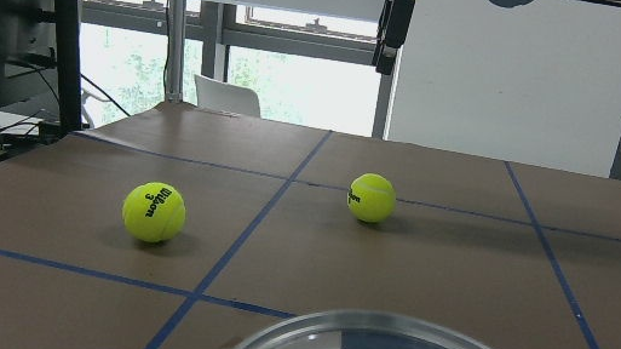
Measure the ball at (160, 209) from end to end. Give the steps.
Real size ~ 6.7 cm
Edge pixels: (124, 219), (184, 204)
Size in the image = sqrt((184 - 124)**2 + (219 - 204)**2) = 62 px
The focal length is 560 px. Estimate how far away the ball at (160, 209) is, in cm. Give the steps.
Depth = focal length * real size / size in the image = 560 * 6.7 / 62 = 60.5 cm
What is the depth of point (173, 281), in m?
0.57
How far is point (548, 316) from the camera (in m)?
0.61
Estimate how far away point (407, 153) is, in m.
1.20
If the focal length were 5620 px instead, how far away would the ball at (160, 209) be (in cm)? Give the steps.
Depth = focal length * real size / size in the image = 5620 * 6.7 / 62 = 607.3 cm
